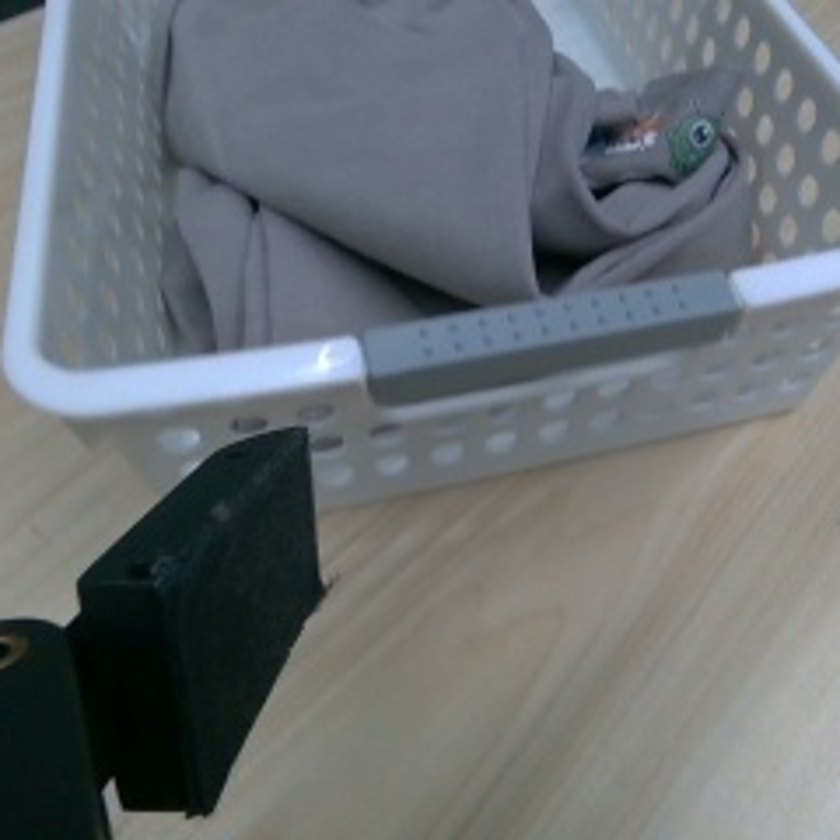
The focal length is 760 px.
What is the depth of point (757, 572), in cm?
21.7
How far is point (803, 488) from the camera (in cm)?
23.3
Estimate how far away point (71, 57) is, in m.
0.20
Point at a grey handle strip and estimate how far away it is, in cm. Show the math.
Location: (551, 330)
Opposite edges: (369, 371), (737, 301)
Span in pixels = √((737 − 369)² + (371 − 301)²) = 375 px
Actual span ≈ 7.8 cm
Distance from the camera = focal length × actual span ÷ span in pixels = 760 × 7.8 ÷ 375 = 15.8 cm
